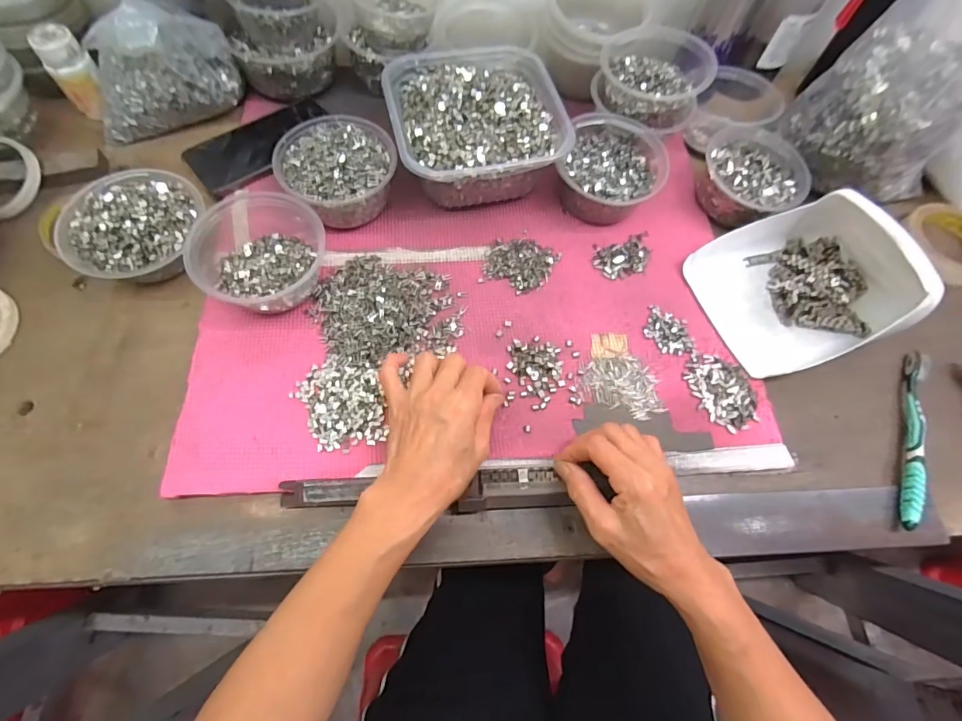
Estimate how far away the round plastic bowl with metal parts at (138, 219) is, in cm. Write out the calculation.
Endpoints: (61, 211), (204, 211)
Actual size: about 13.6 cm
Size in the image = 204 - 61 = 143 px
Focal length: about 470 px
Distance = focal length * actual size / size in the image = 470 * 13.6 / 143 = 44.7 cm
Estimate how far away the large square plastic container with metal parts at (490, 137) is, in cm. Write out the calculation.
Endpoints: (391, 127), (572, 127)
Actual size: about 19.7 cm
Size in the image = 572 - 391 = 181 px
Distance = focal length * actual size / size in the image = 470 * 19.7 / 181 = 51.2 cm
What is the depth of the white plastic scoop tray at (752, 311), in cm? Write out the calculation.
Endpoints: (712, 324), (915, 240)
Actual size: about 21.1 cm
Size in the image = sqrt((915 - 712)^2 + (324 - 240)^2) = 220 px
Distance = focal length * actual size / size in the image = 470 * 21.1 / 220 = 45.1 cm
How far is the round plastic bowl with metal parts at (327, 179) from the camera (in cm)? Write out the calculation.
Endpoints: (272, 166), (396, 166)
Actual size: about 12.8 cm
Size in the image = 396 - 272 = 124 px
Distance = focal length * actual size / size in the image = 470 * 12.8 / 124 = 48.5 cm
